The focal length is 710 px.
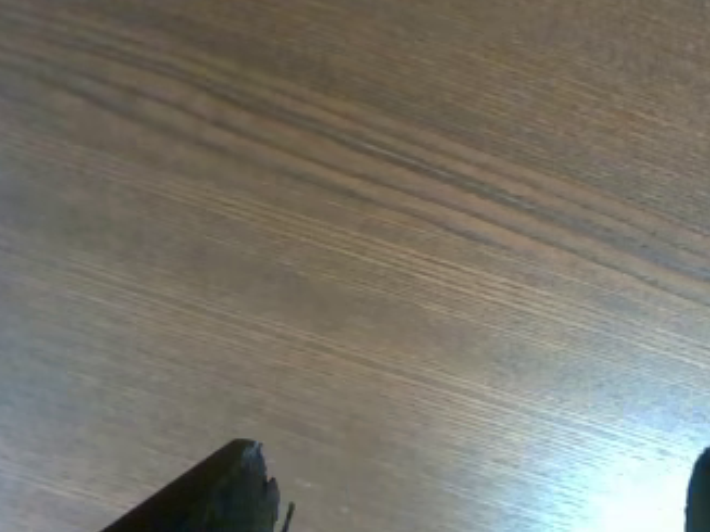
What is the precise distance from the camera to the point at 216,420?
13.17 inches

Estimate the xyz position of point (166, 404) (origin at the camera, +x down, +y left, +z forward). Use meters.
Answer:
(0.061, 0.081, 0.336)

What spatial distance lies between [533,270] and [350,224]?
81 mm

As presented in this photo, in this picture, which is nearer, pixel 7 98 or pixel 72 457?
pixel 7 98

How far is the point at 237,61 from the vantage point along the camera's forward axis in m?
0.300

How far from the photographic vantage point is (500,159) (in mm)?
291

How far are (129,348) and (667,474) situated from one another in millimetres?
248

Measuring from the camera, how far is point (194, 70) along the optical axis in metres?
0.303

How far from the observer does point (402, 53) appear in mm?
289

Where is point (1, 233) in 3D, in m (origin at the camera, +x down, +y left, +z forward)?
(-0.015, 0.148, 0.330)

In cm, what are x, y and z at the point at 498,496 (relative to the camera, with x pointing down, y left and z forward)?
(10.6, -6.7, 32.3)

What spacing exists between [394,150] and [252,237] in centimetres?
7.1

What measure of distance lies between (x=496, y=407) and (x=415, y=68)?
0.500ft

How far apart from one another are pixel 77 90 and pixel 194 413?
0.485 ft

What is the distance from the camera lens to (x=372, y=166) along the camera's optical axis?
0.300 meters

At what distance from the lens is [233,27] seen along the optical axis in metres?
0.297

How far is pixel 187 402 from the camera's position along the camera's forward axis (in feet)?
1.098

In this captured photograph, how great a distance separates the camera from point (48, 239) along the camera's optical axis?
328 millimetres

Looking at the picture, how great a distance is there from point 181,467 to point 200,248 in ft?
0.334

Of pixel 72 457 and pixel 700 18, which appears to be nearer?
pixel 700 18

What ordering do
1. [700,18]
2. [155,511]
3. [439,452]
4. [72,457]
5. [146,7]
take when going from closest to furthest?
[155,511]
[700,18]
[146,7]
[439,452]
[72,457]

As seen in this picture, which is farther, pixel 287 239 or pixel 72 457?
pixel 72 457

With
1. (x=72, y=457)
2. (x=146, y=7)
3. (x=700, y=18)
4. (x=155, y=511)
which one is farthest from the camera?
(x=72, y=457)
